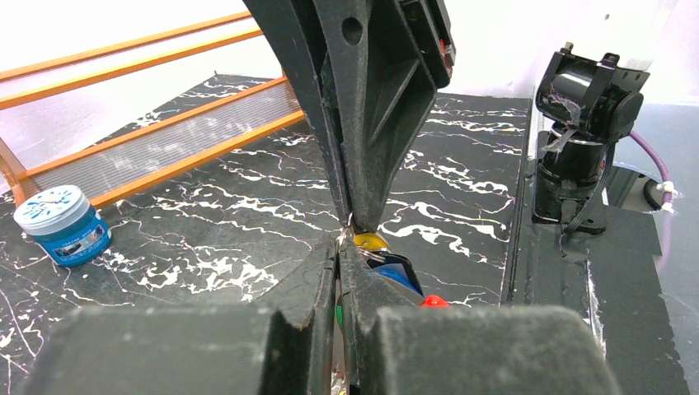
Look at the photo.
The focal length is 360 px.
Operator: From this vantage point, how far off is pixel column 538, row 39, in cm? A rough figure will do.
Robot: 60 cm
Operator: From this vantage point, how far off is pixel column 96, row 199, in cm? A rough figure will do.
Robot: 46 cm
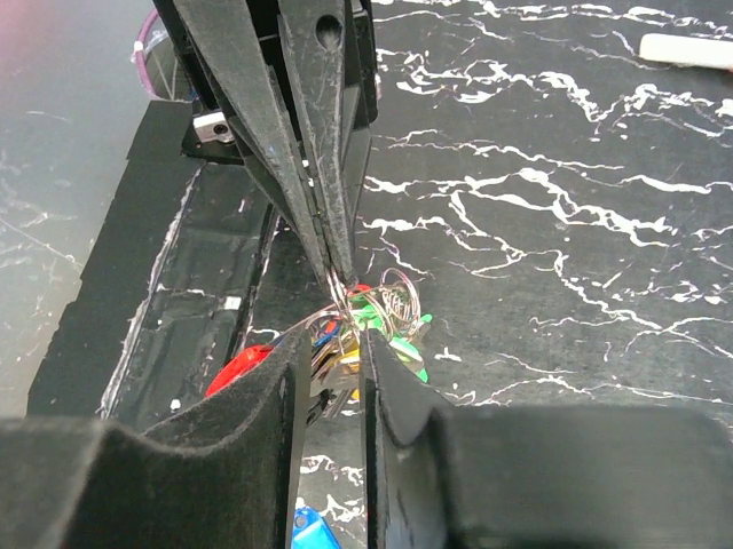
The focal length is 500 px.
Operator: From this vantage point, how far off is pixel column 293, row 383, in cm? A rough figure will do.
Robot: 12 cm
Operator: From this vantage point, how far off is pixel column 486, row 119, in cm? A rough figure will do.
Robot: 40 cm
